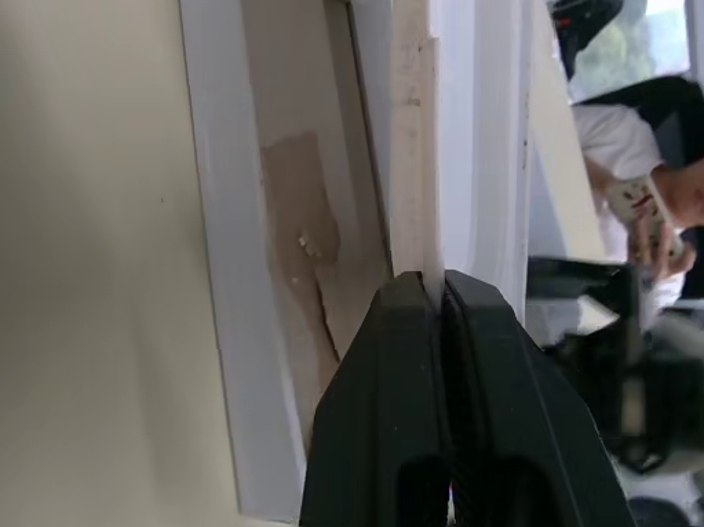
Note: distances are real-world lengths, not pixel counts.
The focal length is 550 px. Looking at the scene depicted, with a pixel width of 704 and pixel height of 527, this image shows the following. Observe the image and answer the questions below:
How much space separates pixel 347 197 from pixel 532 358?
149 millimetres

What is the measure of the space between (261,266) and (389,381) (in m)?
0.087

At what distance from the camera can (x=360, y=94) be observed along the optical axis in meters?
0.235

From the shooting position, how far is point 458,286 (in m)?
0.082

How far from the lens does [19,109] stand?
4.50 inches

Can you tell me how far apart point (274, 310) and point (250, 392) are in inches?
0.90

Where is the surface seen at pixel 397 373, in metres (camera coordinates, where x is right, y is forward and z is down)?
(0.006, 0.066, 0.013)

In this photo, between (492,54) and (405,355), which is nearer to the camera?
(405,355)

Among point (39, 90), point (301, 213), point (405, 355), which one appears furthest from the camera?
point (301, 213)

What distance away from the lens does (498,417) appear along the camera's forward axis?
0.061 metres

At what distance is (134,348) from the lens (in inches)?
5.04

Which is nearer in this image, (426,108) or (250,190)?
(426,108)

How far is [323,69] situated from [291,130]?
0.140ft

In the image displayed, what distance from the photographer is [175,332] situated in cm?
13.8

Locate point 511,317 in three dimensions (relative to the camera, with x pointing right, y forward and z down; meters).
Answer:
(0.022, 0.075, 0.007)

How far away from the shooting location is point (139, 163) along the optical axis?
137 mm

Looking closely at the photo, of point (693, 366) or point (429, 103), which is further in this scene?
point (693, 366)

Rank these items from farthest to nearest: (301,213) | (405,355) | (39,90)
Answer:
(301,213) > (39,90) > (405,355)

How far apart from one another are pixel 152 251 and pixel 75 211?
2.1 centimetres

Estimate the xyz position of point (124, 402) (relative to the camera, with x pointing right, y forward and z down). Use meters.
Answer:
(-0.050, 0.124, 0.031)

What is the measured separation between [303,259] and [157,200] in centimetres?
5.3

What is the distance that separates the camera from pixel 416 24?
0.083m

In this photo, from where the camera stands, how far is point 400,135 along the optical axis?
8.9 centimetres
